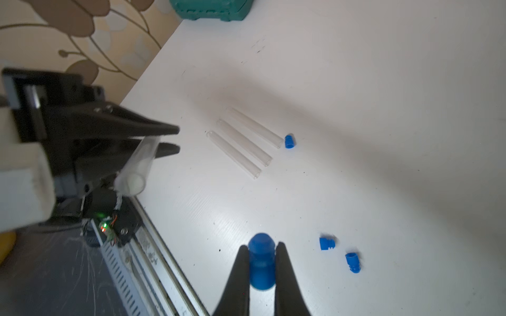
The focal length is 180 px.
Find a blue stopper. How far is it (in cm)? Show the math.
Pixel: (262, 268)
Edge pixels: (249, 261), (274, 261)
Size in the image = 274 - 249 = 25 px
True size: about 1.2 cm
Distance = focal length * true size / size in the image = 180 * 1.2 / 25 = 8.6 cm
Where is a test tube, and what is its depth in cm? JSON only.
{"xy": [232, 153], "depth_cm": 36.0}
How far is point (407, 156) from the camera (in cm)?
26.2
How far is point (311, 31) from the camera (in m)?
0.377
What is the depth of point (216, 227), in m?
0.330
